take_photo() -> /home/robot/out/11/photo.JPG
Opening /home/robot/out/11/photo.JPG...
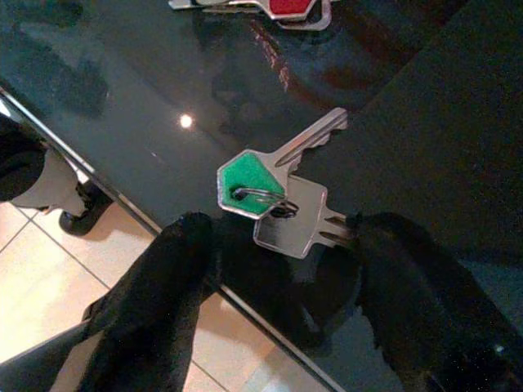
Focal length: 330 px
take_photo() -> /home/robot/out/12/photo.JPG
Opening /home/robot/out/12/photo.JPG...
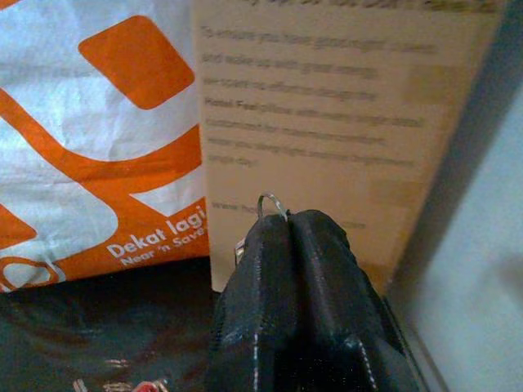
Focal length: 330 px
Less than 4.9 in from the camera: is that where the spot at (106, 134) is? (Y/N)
N

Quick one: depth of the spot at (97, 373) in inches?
11.2

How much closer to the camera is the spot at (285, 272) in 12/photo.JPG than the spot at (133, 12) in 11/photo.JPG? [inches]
2.4

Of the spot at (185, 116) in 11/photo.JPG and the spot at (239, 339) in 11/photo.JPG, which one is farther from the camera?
spot at (239, 339) in 11/photo.JPG

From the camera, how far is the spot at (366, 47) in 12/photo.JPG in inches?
7.1

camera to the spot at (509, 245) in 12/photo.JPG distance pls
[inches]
8.9

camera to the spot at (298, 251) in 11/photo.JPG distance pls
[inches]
4.1

